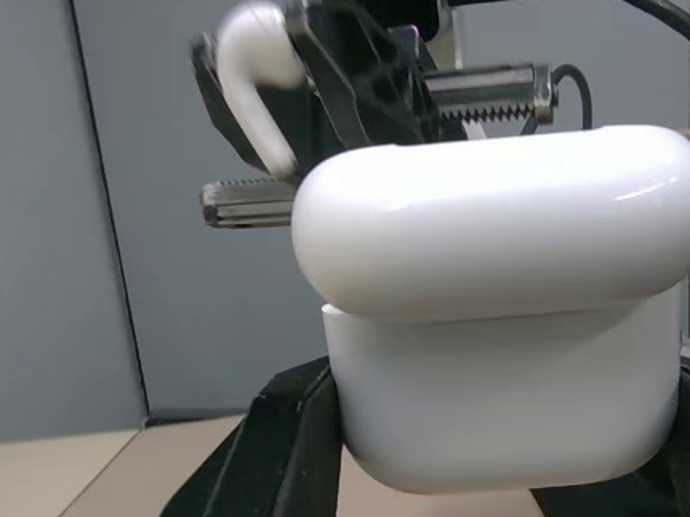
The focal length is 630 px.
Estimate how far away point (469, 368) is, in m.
0.086
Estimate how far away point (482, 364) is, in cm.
8.6
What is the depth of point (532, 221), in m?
0.070
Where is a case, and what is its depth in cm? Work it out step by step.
Position in the image: (506, 316)
Edge pixels: (325, 329), (681, 297)
Apparent span = √((681 − 325)² + (329 − 297)²) = 357 px
Actual span ≈ 4.8 cm
Depth = focal length × actual span ÷ apparent span = 630 × 4.8 ÷ 357 = 8.5 cm
